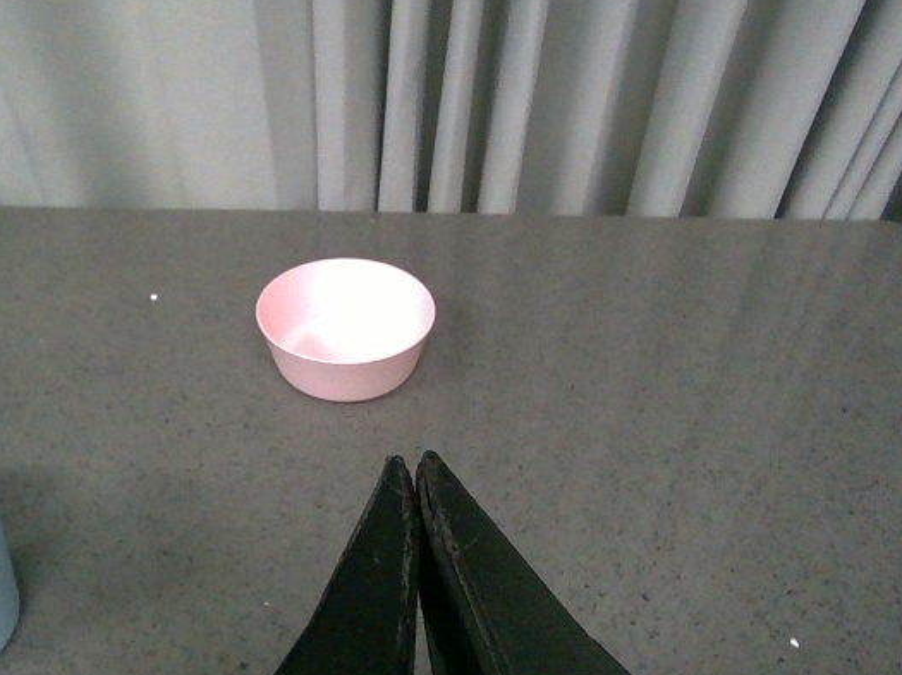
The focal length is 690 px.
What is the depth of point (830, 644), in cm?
31.9
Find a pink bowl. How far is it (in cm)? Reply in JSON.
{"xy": [346, 323], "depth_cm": 51.4}
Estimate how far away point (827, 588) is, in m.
0.344
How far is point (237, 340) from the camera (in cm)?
50.6
